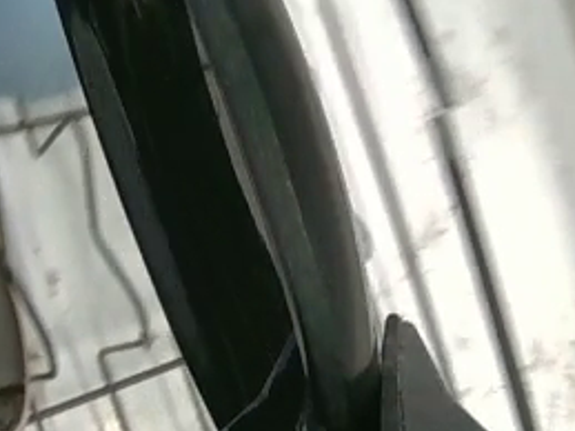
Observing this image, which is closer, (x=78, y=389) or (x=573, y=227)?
(x=78, y=389)

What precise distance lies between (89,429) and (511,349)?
22.1cm

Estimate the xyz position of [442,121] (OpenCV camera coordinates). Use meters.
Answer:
(0.084, -0.051, 0.463)

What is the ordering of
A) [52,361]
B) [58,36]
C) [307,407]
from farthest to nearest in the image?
[52,361] > [58,36] > [307,407]

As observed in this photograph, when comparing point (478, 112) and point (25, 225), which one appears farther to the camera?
point (478, 112)

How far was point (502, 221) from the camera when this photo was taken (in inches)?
18.44

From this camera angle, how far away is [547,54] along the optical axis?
502 mm

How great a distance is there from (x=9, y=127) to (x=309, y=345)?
0.298 meters

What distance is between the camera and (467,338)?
44.6 cm

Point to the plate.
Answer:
(178,76)

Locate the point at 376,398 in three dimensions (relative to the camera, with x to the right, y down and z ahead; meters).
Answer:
(0.011, 0.023, 0.106)

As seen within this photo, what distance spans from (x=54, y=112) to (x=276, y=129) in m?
0.300

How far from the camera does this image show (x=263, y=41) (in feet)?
0.329

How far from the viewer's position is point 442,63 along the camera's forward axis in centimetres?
47.0

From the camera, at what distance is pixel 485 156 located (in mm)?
470

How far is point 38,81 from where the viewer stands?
347 mm

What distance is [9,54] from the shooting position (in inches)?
12.54

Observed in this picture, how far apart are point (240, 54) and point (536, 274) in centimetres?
40.3
